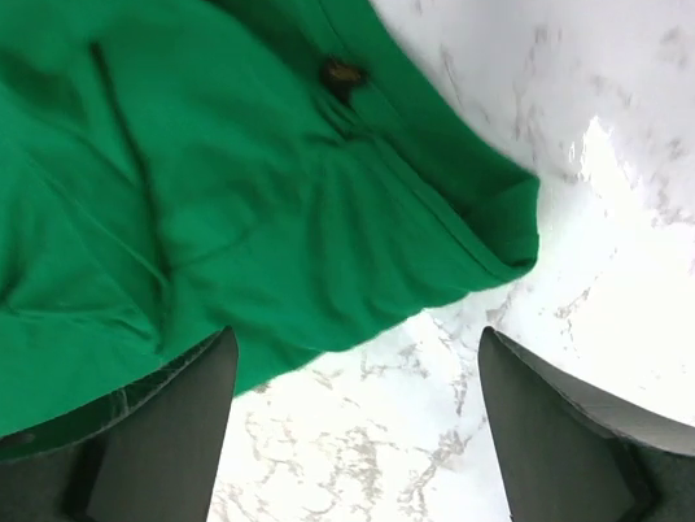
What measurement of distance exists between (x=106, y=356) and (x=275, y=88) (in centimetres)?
17.9

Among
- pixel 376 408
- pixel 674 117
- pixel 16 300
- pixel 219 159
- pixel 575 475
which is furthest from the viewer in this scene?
pixel 16 300

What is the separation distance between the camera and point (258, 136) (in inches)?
7.72

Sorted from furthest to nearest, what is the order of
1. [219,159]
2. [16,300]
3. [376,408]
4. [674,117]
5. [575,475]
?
[16,300]
[376,408]
[219,159]
[674,117]
[575,475]

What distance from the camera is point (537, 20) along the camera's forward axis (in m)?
0.17

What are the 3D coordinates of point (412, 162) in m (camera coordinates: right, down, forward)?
(0.024, -0.035, 0.183)

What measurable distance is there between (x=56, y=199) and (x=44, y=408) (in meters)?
0.15

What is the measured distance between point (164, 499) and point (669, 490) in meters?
0.08

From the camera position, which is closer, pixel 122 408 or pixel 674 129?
pixel 122 408

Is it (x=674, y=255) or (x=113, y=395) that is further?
(x=674, y=255)

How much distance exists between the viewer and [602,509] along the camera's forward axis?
2.82 inches

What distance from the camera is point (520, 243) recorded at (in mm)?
171

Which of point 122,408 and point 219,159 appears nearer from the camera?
point 122,408

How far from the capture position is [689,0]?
0.496ft

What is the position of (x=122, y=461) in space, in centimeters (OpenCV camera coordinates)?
(-3.5, 3.1, 7.9)

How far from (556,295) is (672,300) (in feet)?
0.13

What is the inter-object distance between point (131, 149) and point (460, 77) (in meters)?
0.14

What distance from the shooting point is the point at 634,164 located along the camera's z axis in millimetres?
171

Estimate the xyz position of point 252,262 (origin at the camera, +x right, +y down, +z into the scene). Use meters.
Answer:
(-0.039, 0.001, 0.209)

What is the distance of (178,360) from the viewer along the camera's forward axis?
0.12 m

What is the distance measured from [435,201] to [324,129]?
4.9 cm

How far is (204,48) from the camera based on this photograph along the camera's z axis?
0.19 metres

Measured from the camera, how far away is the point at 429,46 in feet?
0.58
